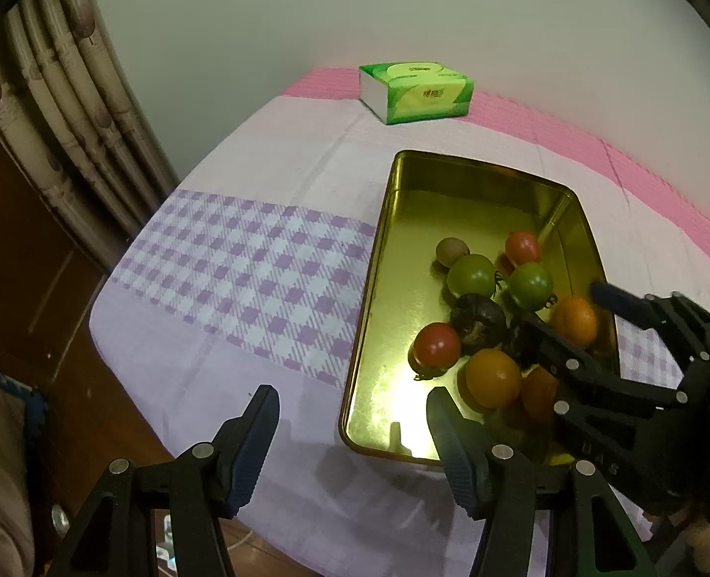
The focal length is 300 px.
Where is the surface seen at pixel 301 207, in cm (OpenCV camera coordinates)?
(-5.0, -7.6, 27.4)

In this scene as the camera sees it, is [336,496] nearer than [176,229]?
Yes

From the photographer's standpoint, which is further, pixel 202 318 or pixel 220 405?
pixel 202 318

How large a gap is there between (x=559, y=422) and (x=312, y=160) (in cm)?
32.2

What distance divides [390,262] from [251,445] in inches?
7.07

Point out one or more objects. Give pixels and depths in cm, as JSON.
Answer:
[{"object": "counter", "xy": [231, 273], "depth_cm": 24.2}]

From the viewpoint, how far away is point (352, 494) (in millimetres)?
152

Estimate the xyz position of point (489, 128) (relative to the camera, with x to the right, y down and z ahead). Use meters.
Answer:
(0.188, -0.226, 0.353)

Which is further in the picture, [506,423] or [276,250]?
[276,250]

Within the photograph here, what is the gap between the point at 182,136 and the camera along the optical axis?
2.514 ft

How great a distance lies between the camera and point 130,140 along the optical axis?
706 mm

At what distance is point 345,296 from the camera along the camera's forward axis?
0.224m

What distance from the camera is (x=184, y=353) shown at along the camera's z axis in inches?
8.10

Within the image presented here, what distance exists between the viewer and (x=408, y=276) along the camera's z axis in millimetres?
229

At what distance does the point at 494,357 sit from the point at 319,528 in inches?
5.95

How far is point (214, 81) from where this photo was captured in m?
0.566

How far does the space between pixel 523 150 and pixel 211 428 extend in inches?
17.81

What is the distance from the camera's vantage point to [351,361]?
5.92 inches
